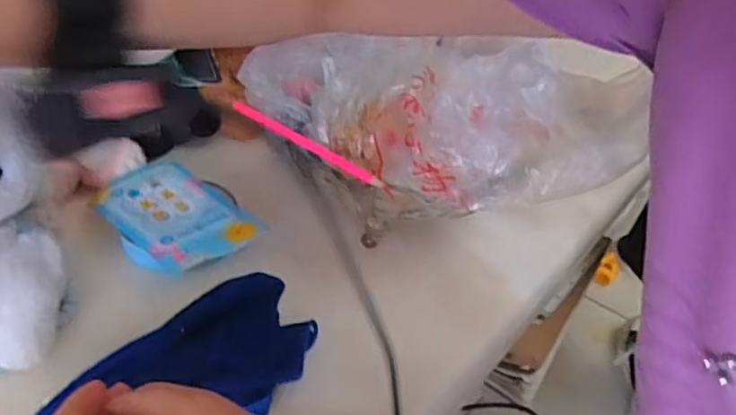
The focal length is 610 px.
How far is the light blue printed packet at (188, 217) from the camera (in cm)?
52.2
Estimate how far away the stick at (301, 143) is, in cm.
49.0
